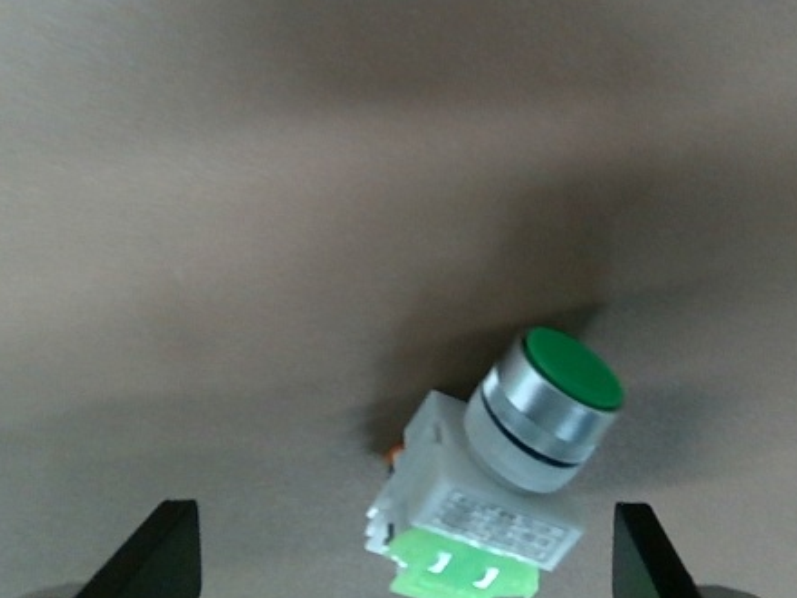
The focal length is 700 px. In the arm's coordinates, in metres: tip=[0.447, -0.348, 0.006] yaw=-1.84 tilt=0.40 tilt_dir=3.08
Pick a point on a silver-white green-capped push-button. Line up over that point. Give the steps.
Silver-white green-capped push-button: at (502, 482)
Where the gripper would land: (408, 518)
Error right in the picture ≈ 0.021 m
Error up in the picture ≈ 0.016 m
Picture right, in the arm's axes = (cos(yaw), sin(yaw)) = (cos(-1.84), sin(-1.84)) = (-0.266, -0.964)
Picture up, in the arm's axes = (-sin(yaw), cos(yaw)) = (0.964, -0.266)
Move = error right * picture right + error up * picture up = 0.021 * (-0.266, -0.964) + 0.016 * (0.964, -0.266) = (0.010, -0.025) m
Goal = tip + move = (0.447, -0.348) + (0.010, -0.025) = (0.457, -0.373) m
Length of the move = sqrt(0.010^2 + (-0.025)^2) = 0.027 m
Lined up to begin with (within 0.02 m)? 0.027 >= 0.02, so no
